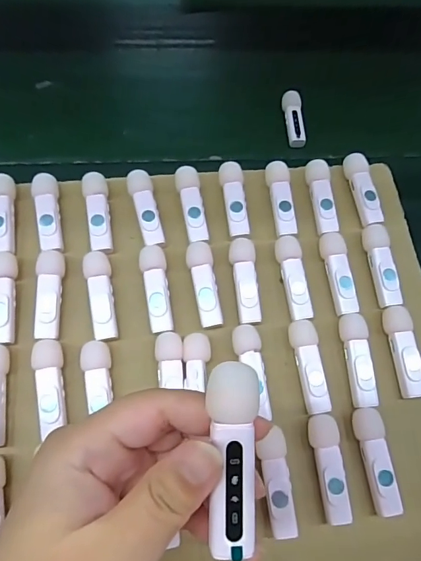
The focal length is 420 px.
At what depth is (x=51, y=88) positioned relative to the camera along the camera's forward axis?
1.467ft

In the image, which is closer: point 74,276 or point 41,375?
point 41,375

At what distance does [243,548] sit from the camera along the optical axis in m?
0.14

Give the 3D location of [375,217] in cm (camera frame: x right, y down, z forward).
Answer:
(13.2, -5.0, 33.5)

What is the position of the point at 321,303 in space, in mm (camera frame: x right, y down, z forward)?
(84, 18, 321)

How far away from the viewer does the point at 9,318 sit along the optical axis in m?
0.29

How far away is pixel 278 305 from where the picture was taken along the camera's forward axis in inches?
12.49

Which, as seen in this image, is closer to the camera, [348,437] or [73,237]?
[348,437]

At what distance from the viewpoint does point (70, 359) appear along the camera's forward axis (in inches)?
11.54

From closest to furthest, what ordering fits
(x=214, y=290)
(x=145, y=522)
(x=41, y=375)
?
1. (x=145, y=522)
2. (x=41, y=375)
3. (x=214, y=290)

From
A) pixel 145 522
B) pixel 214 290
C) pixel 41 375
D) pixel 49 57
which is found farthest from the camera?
pixel 49 57

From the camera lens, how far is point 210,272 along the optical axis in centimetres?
30.7

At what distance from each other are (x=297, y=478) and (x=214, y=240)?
179mm

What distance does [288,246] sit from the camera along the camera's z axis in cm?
31.8

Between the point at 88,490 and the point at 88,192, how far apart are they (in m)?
0.23

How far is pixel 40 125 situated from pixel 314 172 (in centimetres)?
28.0

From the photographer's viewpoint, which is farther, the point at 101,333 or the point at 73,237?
the point at 73,237

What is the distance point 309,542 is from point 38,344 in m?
0.22

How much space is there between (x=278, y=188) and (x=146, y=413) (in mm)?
228

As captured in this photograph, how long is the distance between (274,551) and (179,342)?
14.3cm

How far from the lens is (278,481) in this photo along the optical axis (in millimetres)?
262

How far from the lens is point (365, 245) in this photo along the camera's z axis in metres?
0.33

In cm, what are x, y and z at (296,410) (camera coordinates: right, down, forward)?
(5.9, 9.0, 29.1)
